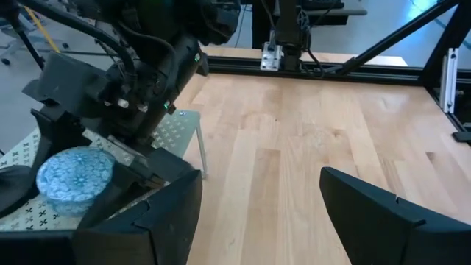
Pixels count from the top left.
The lateral shift required before the jaws line up with the round blue patterned container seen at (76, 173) is 158mm left.
Moving straight along its axis, the tool tip reaches the level of the round blue patterned container after 94mm.
